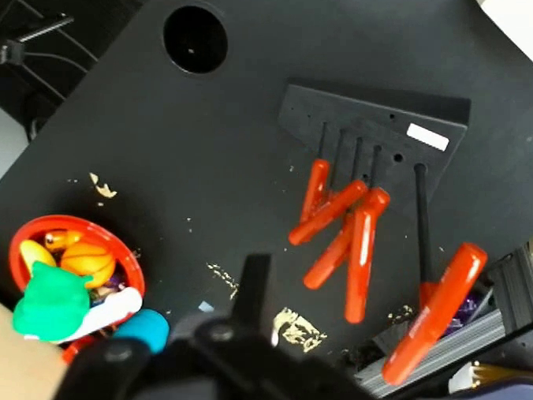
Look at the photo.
Q: I need to know which of the white label near (421,133) and the red bowl is farther from the camera.
A: I think the red bowl.
Q: Planning a pinch grasp on the green toy: how wide is it?
A: 0.071 m, roughly.
Q: Depth reading at the orange ball near (88,259)?
A: 0.707 m, roughly.
